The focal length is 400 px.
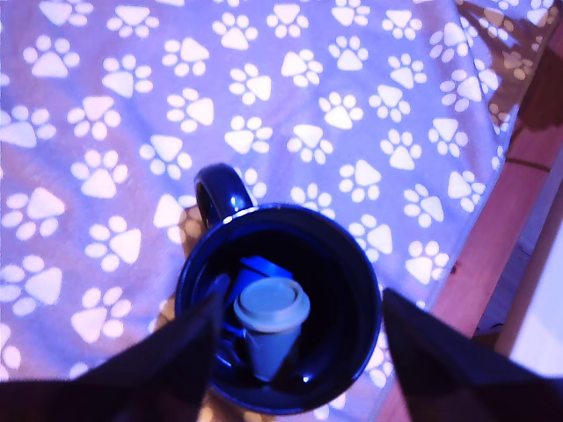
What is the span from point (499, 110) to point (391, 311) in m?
0.284

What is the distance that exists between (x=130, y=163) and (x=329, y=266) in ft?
0.472

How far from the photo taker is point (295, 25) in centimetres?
31.1

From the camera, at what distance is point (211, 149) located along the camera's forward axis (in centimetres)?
26.8

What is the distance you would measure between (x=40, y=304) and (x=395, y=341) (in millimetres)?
198

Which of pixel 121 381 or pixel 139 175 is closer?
pixel 121 381

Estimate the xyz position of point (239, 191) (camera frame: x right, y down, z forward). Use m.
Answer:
(-0.020, -0.010, 0.175)

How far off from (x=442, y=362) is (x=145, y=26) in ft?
0.951

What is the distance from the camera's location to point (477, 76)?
316 mm

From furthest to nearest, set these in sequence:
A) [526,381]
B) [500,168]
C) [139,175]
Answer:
[500,168] → [139,175] → [526,381]

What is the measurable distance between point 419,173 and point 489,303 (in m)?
0.104

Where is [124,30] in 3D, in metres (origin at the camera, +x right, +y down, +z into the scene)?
(-0.112, -0.129, 0.279)

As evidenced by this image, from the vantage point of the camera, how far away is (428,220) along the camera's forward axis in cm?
28.4

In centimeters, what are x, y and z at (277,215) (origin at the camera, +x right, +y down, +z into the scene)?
(-0.3, 0.1, 17.5)

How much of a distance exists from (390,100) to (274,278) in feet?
0.618

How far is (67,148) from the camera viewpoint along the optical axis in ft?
0.812

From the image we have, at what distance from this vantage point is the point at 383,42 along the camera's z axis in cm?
32.4

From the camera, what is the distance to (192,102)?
0.901 ft

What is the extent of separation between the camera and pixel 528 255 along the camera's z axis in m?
0.299

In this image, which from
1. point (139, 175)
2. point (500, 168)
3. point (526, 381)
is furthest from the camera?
point (500, 168)

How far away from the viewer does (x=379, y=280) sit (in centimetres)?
26.4

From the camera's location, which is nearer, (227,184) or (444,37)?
(227,184)

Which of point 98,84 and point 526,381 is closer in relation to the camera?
point 526,381
